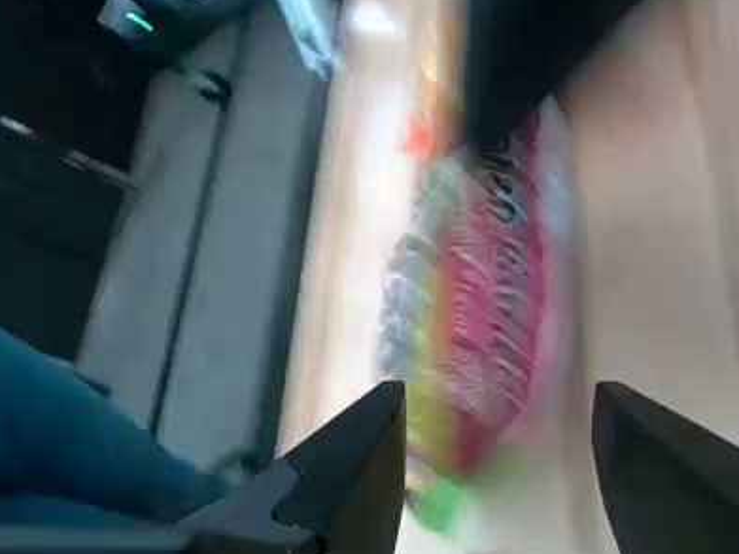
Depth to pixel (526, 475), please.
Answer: Pixel (526, 475) sits about 0.188 m away.
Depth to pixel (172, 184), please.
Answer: Pixel (172, 184) sits about 2.395 m away.
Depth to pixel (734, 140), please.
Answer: Pixel (734, 140) sits about 0.187 m away.
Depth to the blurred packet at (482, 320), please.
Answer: The blurred packet at (482, 320) sits about 0.132 m away.
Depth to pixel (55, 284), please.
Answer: Pixel (55, 284) sits about 2.413 m away.
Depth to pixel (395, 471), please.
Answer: Pixel (395, 471) sits about 0.093 m away.
